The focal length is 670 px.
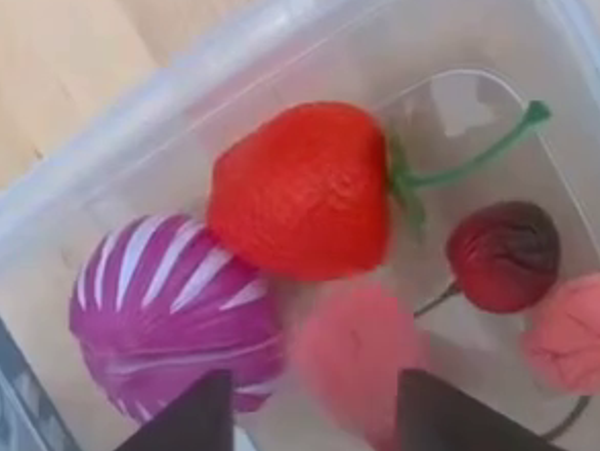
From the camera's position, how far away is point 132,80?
7.20 inches

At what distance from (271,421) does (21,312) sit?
9.4 centimetres

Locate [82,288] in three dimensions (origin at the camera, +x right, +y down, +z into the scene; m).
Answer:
(-0.050, 0.014, 0.150)

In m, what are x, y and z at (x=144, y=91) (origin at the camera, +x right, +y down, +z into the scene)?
(-0.042, -0.036, 0.181)

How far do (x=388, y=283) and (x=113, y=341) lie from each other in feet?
0.224

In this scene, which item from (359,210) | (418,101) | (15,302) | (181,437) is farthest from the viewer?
(15,302)

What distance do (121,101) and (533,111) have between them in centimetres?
10.6

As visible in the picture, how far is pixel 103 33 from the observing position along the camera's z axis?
0.599 feet

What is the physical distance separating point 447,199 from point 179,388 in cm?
7.7

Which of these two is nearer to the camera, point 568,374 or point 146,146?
point 568,374

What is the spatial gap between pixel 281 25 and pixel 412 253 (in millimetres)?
64

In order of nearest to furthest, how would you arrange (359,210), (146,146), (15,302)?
(359,210)
(146,146)
(15,302)

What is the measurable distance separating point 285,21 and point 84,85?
0.207 feet

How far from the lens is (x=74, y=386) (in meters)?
0.217

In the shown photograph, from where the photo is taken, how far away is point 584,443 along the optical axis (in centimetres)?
16.2

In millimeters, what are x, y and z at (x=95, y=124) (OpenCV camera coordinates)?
(-59, -29, 189)

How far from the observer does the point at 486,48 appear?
151 mm

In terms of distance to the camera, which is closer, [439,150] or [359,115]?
[359,115]

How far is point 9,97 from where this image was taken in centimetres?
19.9

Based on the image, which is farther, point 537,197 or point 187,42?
point 187,42

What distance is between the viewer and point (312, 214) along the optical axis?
0.132 metres

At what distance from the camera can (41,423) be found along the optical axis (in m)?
0.197

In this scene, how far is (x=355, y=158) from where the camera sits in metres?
0.133
